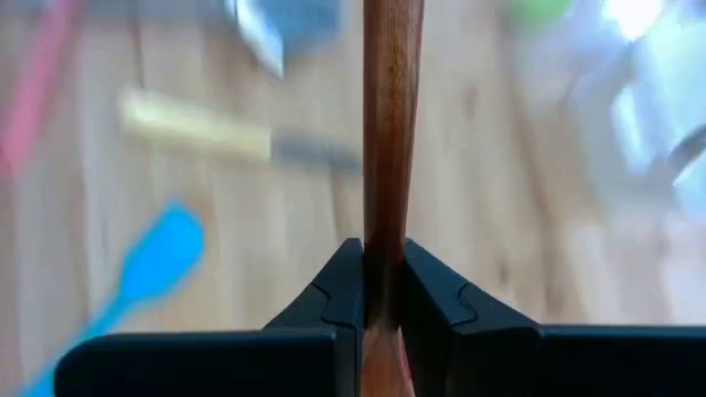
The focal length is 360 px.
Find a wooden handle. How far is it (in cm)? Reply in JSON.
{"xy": [386, 142], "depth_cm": 7.9}
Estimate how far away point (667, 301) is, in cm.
29.5
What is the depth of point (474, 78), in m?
0.307
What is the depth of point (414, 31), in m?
0.072
